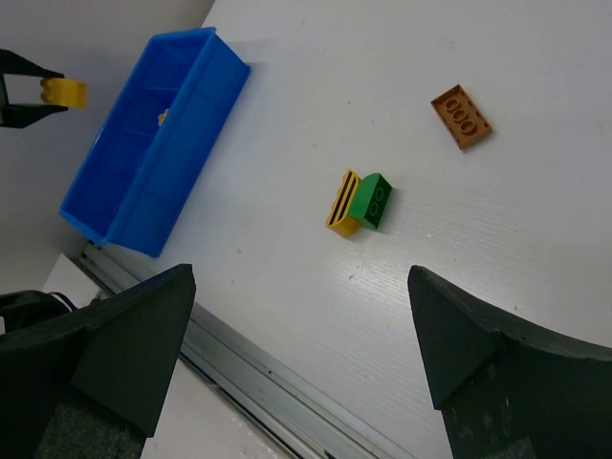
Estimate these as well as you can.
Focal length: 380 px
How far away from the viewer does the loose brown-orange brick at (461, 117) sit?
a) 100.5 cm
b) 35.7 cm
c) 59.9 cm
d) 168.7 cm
b
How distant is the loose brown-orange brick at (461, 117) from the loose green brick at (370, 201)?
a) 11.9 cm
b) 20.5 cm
a
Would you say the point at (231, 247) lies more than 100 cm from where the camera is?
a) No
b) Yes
a
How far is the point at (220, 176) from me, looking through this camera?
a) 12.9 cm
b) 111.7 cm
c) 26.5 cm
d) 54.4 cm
d
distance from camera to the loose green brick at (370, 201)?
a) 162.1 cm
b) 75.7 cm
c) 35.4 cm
c
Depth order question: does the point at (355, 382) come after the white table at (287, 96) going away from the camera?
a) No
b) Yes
a
